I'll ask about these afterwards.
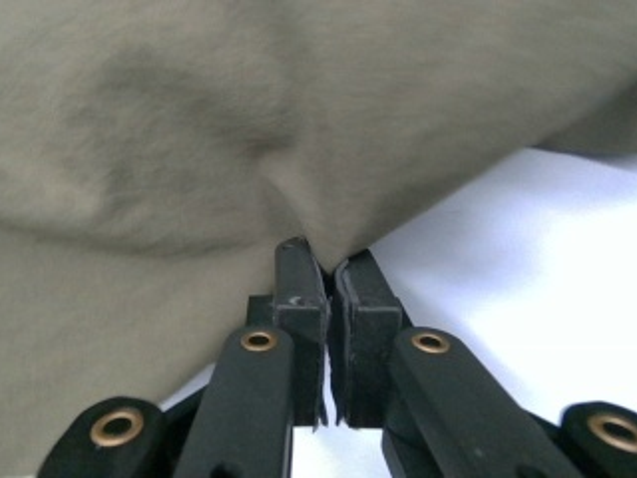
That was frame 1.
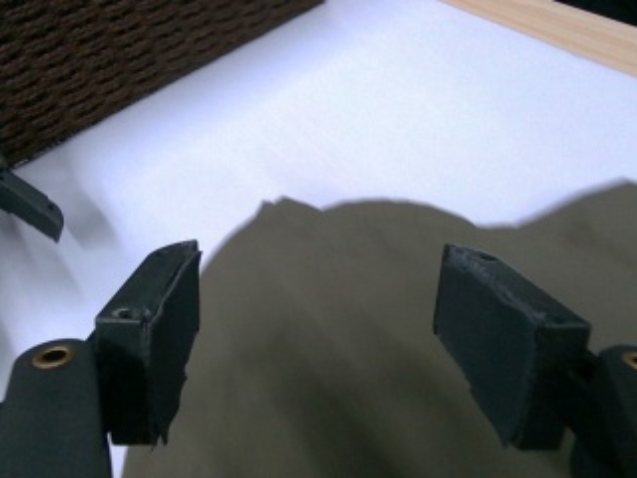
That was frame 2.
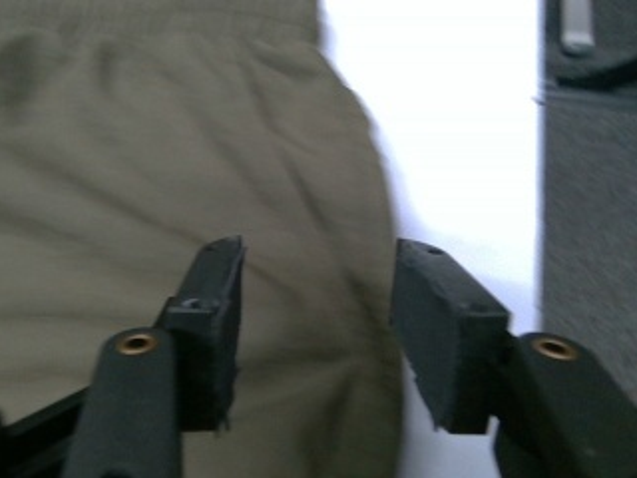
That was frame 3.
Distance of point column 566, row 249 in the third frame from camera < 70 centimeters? no
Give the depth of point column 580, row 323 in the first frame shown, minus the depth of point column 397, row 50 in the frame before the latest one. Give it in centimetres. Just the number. -20.6
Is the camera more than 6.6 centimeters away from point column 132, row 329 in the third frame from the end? yes
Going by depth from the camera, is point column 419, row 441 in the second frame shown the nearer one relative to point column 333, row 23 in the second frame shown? yes
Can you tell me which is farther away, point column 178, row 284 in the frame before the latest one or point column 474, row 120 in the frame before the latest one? point column 474, row 120 in the frame before the latest one
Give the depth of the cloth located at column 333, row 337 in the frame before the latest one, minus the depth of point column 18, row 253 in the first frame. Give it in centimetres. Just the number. 7.0
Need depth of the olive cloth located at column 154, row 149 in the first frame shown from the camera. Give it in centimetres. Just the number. 13.3
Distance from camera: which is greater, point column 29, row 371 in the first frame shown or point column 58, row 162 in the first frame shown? point column 58, row 162 in the first frame shown
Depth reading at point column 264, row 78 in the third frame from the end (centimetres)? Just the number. 12.6
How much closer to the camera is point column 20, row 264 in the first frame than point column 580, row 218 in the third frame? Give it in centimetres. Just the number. 84.2
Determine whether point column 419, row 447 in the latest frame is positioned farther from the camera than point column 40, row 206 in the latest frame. no
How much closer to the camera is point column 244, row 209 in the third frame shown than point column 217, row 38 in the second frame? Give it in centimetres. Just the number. 17.4
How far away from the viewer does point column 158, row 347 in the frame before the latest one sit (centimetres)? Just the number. 7.0
